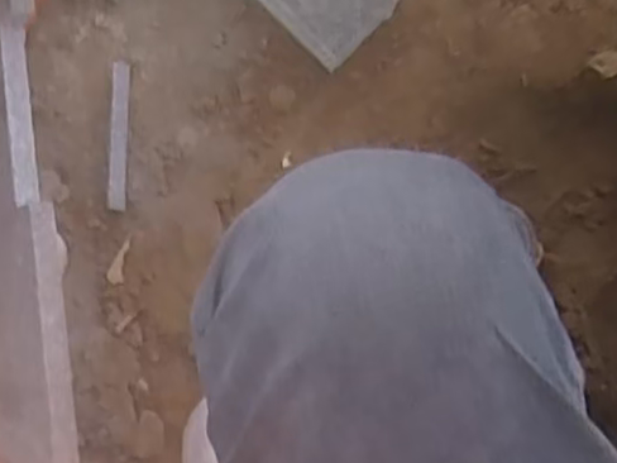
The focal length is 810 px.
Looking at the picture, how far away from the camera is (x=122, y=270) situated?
661mm

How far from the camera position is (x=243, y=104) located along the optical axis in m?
0.681

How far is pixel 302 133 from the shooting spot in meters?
0.681

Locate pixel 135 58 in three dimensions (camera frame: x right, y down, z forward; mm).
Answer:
(-145, -145, 669)

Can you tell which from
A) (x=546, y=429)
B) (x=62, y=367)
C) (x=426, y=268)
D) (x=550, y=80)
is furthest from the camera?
(x=550, y=80)

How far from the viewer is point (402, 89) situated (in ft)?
2.224

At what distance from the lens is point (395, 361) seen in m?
0.282

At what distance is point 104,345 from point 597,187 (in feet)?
1.370

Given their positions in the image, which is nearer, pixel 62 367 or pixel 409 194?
pixel 409 194

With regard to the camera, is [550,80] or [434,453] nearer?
[434,453]

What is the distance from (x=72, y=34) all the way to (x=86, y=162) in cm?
10.8

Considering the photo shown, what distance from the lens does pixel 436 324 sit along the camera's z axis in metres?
0.282

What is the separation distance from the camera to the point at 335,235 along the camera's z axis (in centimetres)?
28.6

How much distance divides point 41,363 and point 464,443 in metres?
0.308

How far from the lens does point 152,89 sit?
2.203 ft

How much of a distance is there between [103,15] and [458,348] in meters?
0.494

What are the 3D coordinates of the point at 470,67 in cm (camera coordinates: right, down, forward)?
(13.3, -13.4, 67.1)

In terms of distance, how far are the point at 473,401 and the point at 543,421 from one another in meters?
0.034

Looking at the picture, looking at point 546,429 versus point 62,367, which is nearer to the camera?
point 546,429

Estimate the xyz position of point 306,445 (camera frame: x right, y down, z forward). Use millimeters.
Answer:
(-1, 78, 300)

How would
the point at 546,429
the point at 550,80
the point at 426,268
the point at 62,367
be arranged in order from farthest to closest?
the point at 550,80 → the point at 62,367 → the point at 546,429 → the point at 426,268

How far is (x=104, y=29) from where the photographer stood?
66.6cm

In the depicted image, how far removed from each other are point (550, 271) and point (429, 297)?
427mm
